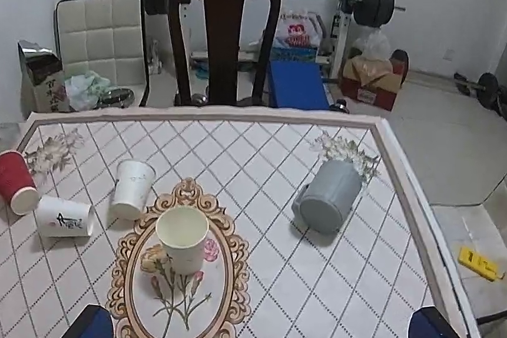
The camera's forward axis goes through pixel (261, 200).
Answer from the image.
Locate the grey mug in 3D relative to the camera. Output x, y, z in metres, where the axes are x right, y down, z forward.
[0.100, -0.004, 0.568]
